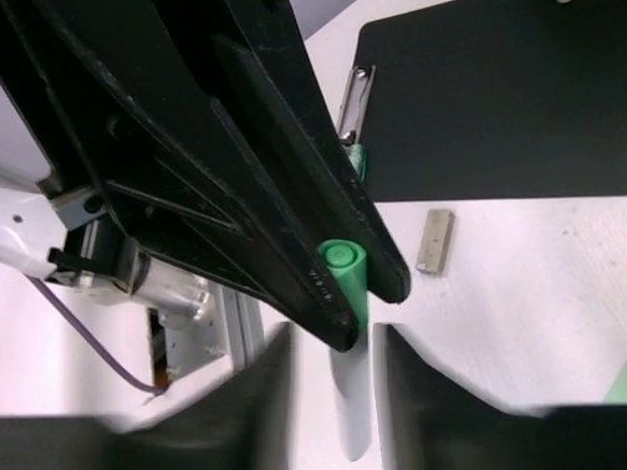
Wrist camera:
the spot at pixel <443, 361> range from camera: 36.8 centimetres
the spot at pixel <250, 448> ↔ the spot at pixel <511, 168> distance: 37.6 centimetres
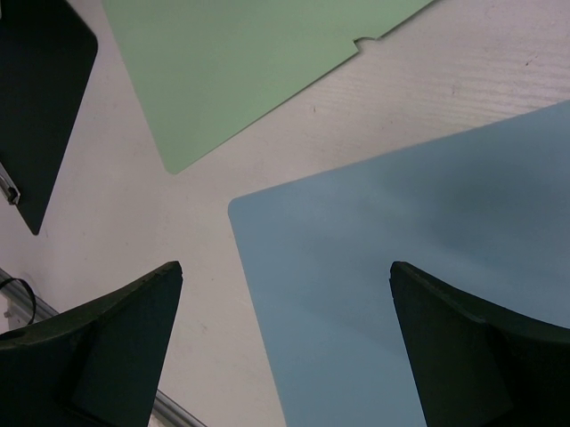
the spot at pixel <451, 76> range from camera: 19.1 centimetres
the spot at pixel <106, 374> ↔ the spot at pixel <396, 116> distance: 19.3 centimetres
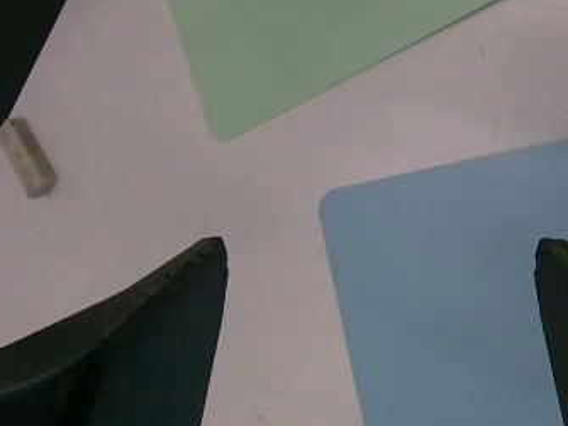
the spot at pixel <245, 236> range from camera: 36.1 centimetres
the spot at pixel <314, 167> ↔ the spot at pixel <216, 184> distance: 6.8 centimetres
